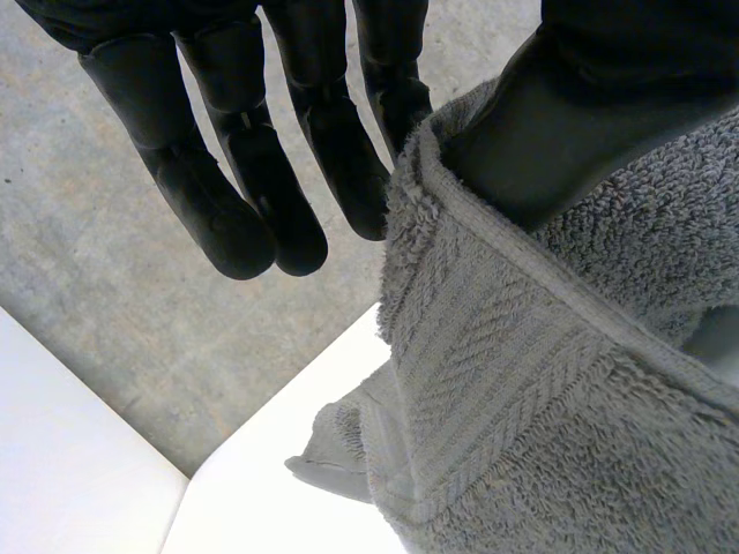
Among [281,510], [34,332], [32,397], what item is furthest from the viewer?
[34,332]

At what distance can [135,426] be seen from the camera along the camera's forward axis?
0.663 meters

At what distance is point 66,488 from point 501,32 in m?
0.852

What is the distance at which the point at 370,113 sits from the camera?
69.3 cm

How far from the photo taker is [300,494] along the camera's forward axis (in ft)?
1.274

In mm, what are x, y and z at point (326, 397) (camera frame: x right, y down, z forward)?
(-53, 138, 537)

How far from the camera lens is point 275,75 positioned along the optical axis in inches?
26.08

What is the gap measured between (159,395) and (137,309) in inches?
5.16

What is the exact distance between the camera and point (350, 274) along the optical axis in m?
0.706

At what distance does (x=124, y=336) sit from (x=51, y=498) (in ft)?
0.805

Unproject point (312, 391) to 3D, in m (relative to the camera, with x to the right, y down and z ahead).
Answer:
(-0.075, 0.144, 0.586)

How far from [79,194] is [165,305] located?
0.192 metres

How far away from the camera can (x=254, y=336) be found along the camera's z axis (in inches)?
27.05

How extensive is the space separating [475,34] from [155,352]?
694 millimetres

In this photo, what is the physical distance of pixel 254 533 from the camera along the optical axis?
0.389m

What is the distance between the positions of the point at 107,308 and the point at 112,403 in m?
0.139

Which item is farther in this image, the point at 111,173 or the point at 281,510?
the point at 111,173

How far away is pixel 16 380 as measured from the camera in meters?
0.536

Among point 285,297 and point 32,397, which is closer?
point 32,397

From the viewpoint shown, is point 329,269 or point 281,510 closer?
point 281,510

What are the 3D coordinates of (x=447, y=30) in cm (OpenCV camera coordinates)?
(12.0, -39.2, 70.4)

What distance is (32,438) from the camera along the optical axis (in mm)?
491

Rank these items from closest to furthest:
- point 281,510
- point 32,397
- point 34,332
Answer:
point 281,510
point 32,397
point 34,332
